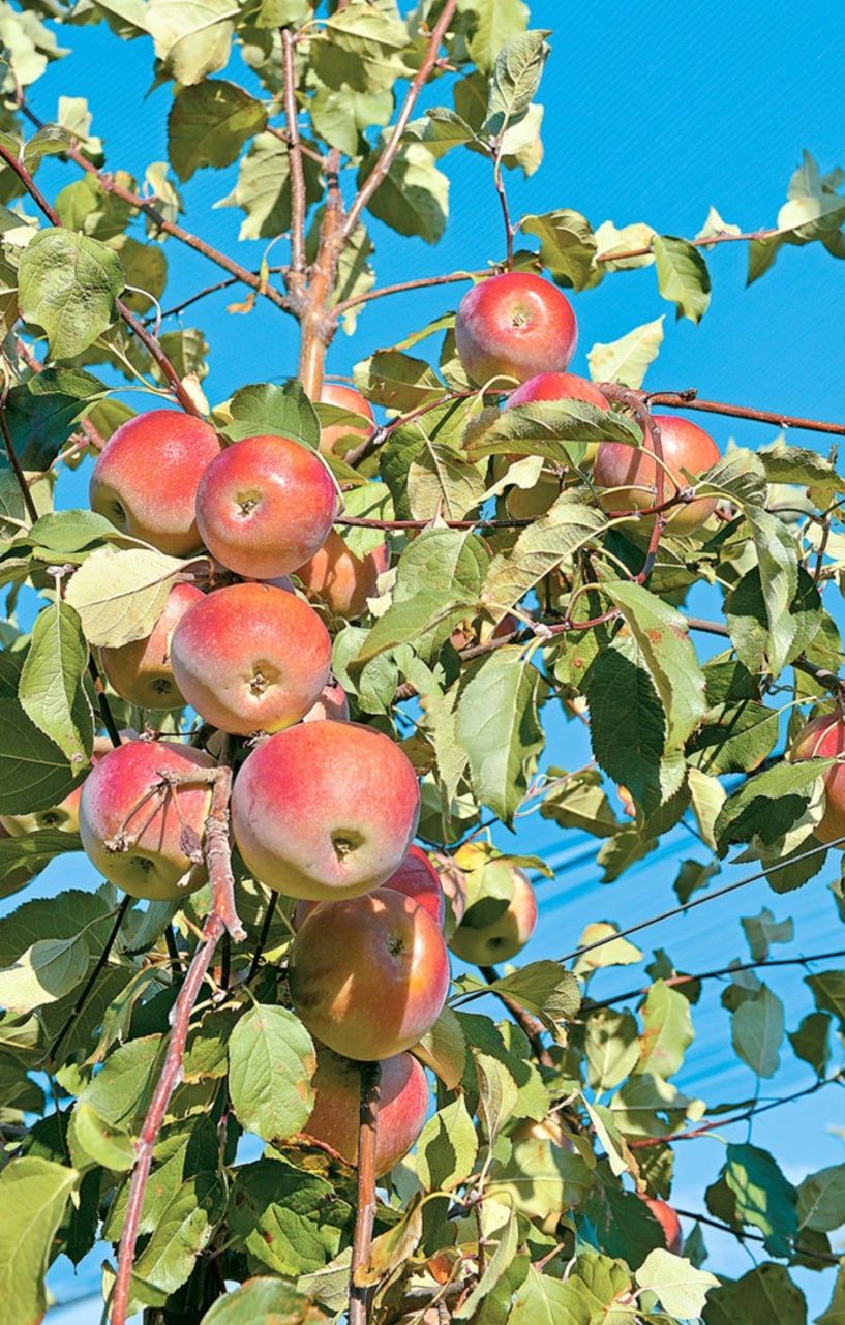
Operator: The thin twig at 90,980 — depth?
Robot: I'd say 40.0 in.
Operator: Estimate the camera's range to the green leaf at 501,729.
Robot: The camera is 35.4 in from the green leaf at 501,729.
Operator: dist the apple at 325,810 to the green leaf at 501,729?
Robot: Somewhere around 3.4 in.
Operator: Give me the depth of the apple at 325,810.
Robot: I'd estimate 34.3 in.
Operator: How far away from the viewer does pixel 684,269 sit?
Robot: Roughly 50.5 in from the viewpoint.
Operator: the depth at pixel 555,341?
Robot: 46.9 in or so.
Operator: How far is pixel 555,341 to the thin twig at 90,980?
Robot: roughly 17.7 in
Operator: For the log: distance between pixel 154,676 and pixel 684,269?
Robot: Just about 19.0 in.
